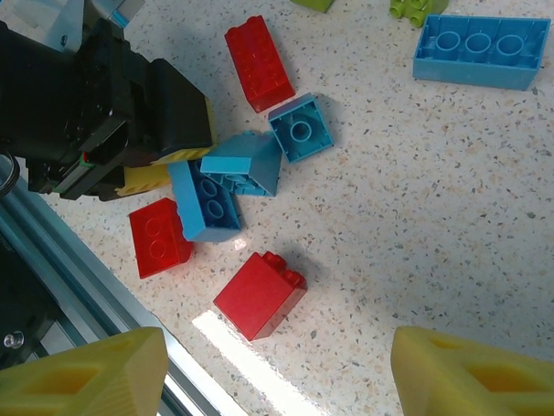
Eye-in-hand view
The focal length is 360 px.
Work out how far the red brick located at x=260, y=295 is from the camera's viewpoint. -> 19.6 cm
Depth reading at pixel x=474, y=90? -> 21.9 cm
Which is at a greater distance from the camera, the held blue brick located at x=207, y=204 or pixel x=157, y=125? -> The held blue brick located at x=207, y=204
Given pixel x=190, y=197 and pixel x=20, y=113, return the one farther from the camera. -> Pixel x=190, y=197
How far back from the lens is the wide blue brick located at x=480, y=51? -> 21.0 cm
